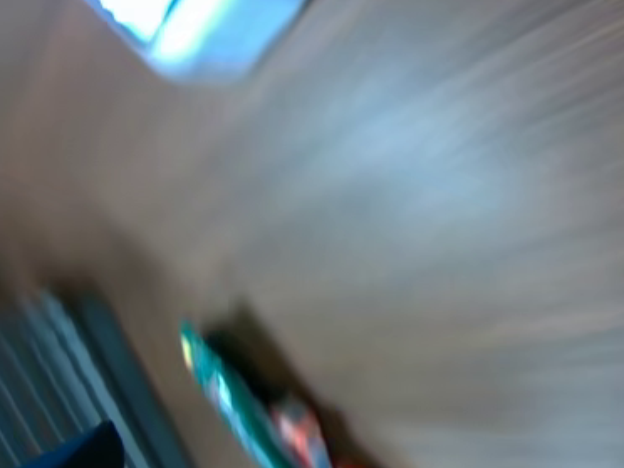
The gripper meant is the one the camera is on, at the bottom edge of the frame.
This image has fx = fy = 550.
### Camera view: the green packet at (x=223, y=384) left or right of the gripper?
Compared with the jaws, the green packet at (x=223, y=384) is off to the left.

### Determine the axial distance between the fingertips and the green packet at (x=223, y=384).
The remaining forward travel before the fingers are even with the green packet at (x=223, y=384) is 29.6 cm.

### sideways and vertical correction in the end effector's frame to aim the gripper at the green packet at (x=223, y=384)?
In the tool frame, pointing the fingers straight at the green packet at (x=223, y=384) calls for a shift of 13.6 cm to the left and 21.7 cm down.

